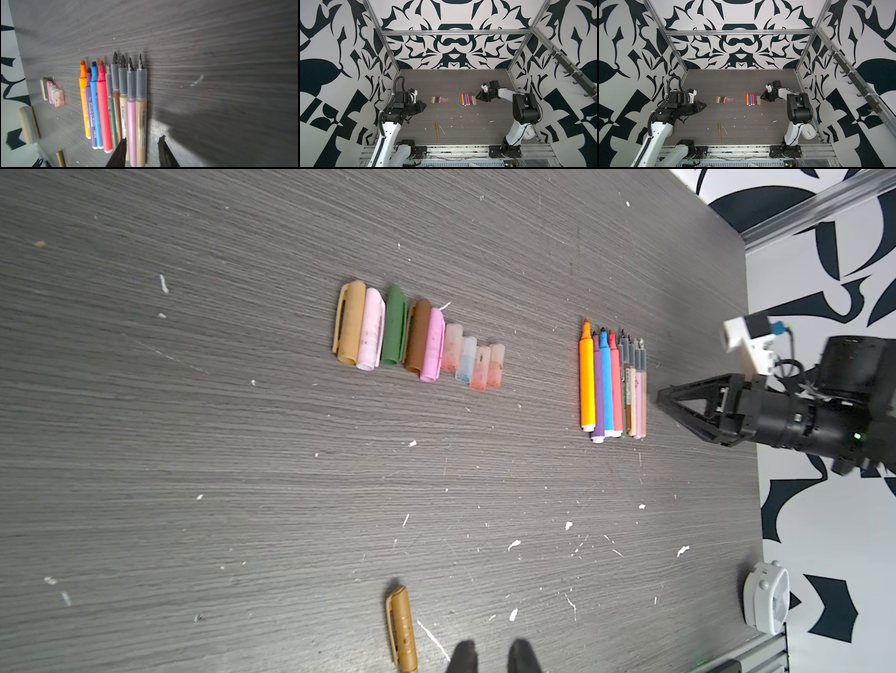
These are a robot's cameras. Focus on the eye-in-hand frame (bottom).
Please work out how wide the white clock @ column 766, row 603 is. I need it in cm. About 8.2 cm, judging by the image.
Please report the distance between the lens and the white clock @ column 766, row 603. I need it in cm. Roughly 58.5 cm.
